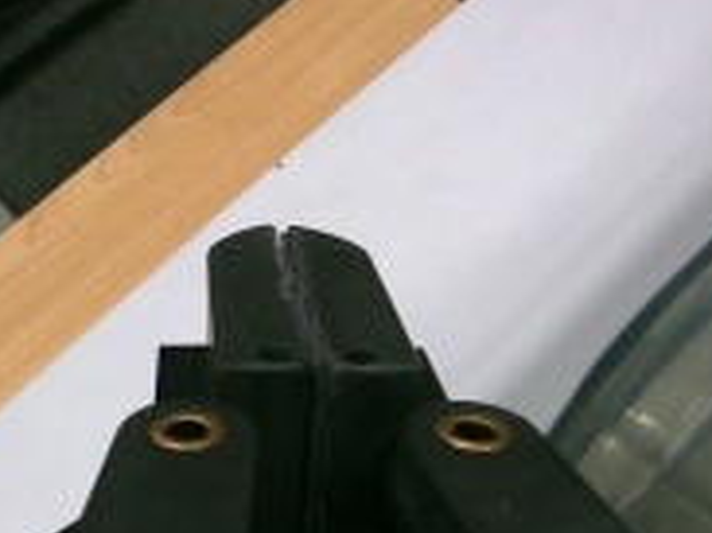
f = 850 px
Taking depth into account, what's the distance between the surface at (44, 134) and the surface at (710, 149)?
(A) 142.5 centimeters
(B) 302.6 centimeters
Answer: A
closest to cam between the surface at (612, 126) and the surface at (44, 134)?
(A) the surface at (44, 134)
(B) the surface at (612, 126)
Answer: B
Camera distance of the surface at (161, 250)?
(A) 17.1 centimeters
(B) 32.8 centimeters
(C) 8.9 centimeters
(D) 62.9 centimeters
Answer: B
